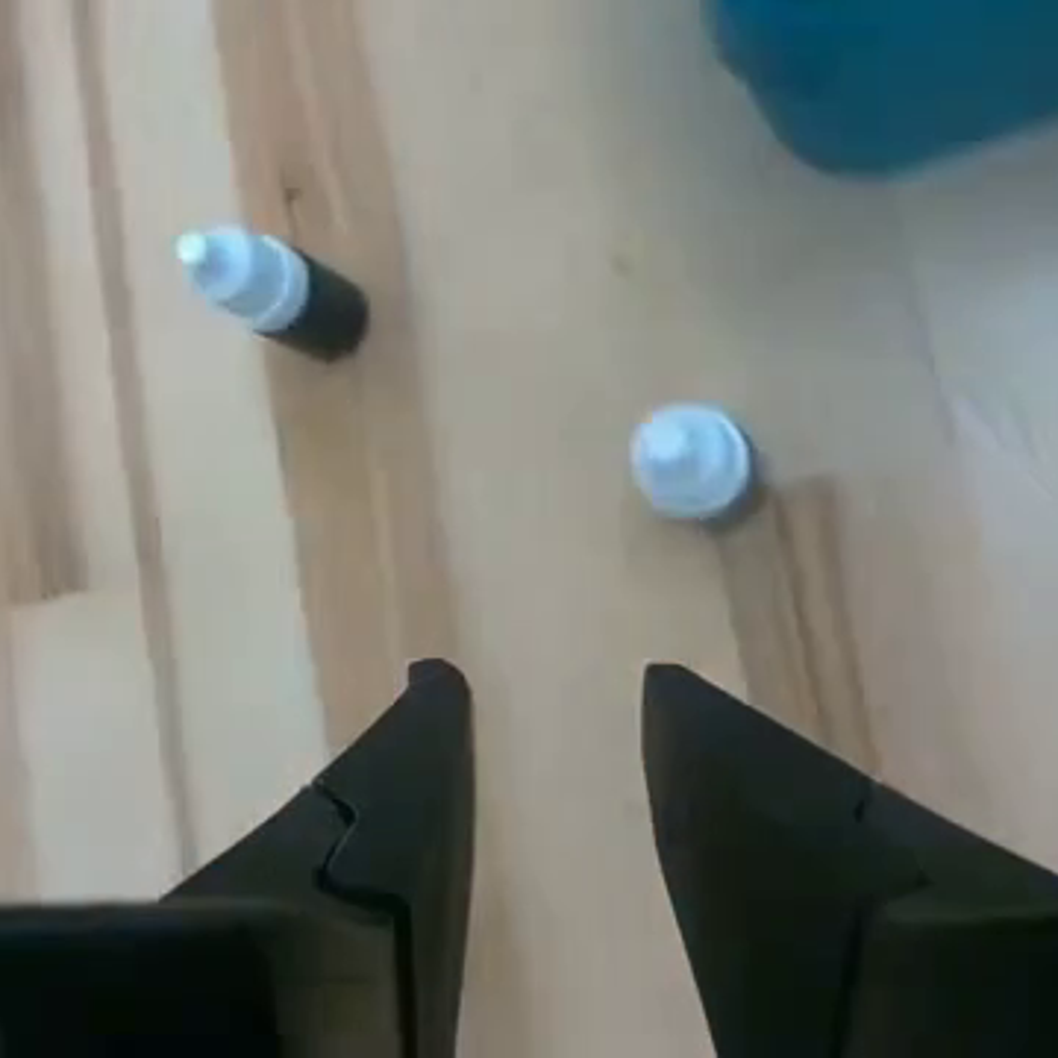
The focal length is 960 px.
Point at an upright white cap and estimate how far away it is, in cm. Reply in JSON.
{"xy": [692, 465], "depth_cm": 14.1}
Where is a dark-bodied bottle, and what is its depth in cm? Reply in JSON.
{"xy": [268, 286], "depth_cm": 18.1}
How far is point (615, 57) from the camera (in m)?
0.194
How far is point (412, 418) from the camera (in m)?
0.207
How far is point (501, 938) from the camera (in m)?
0.193
